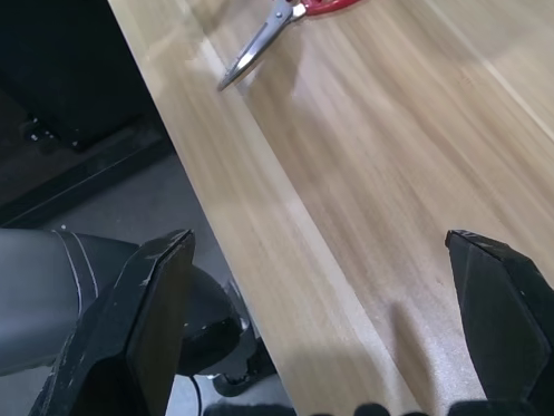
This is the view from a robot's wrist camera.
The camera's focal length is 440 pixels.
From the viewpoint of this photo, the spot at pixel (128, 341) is 8.2 centimeters away.
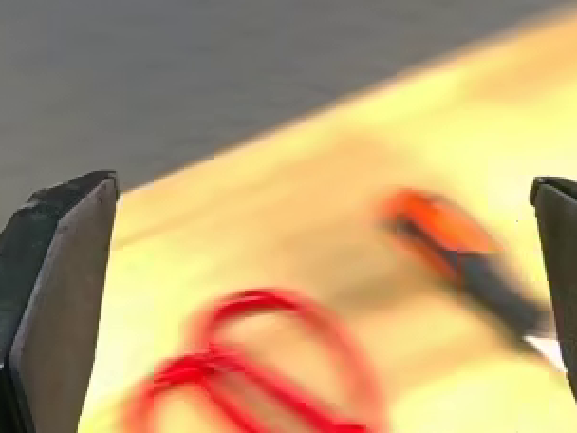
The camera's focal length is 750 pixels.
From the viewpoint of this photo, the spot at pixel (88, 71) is 29.4 centimeters away.
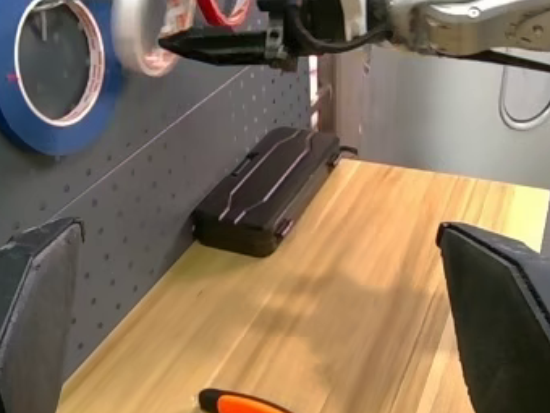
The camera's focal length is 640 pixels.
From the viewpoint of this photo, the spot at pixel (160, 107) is 49.1 centimeters away.
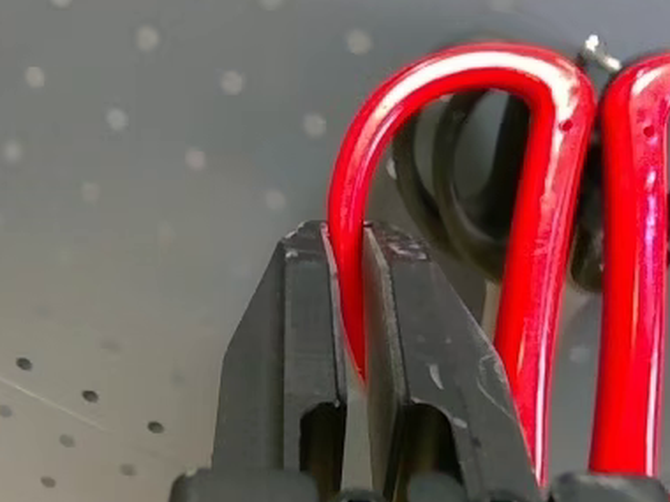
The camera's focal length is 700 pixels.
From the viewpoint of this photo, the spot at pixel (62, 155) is 18.0 centimeters away.
